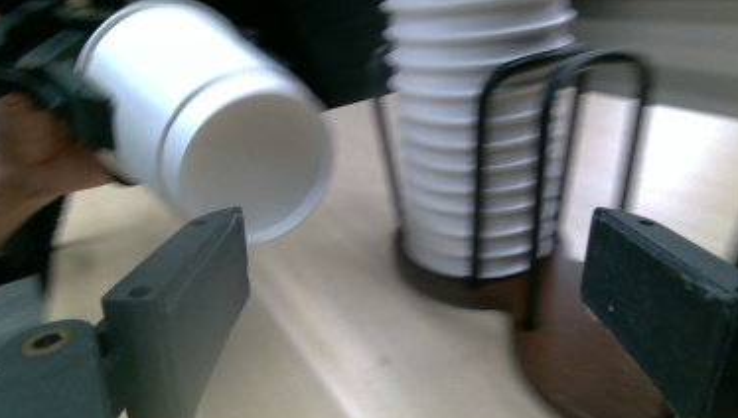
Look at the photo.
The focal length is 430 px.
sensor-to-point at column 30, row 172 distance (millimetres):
246
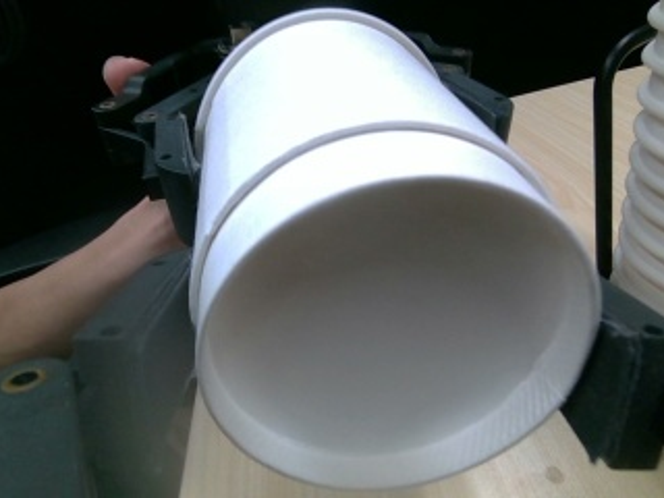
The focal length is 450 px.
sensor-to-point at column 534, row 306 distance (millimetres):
69
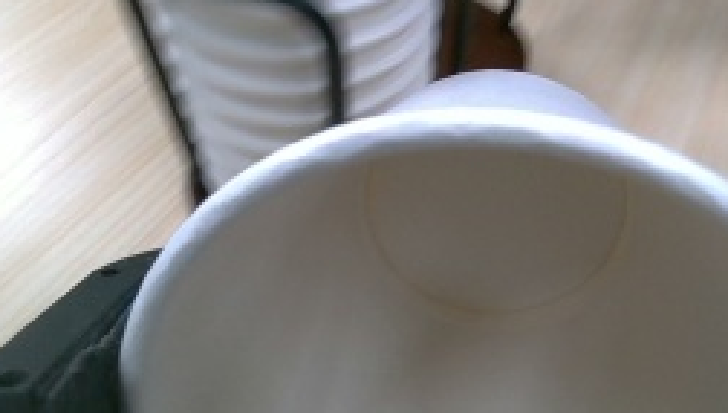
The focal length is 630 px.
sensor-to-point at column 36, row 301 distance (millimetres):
237
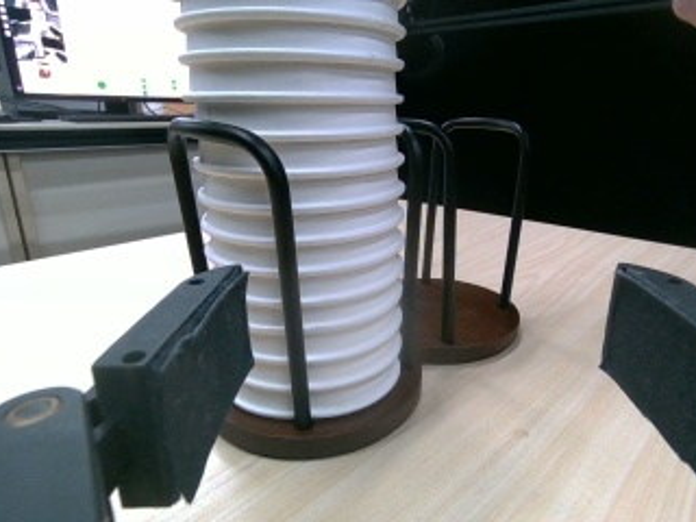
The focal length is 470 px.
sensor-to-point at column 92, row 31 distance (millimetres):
1576
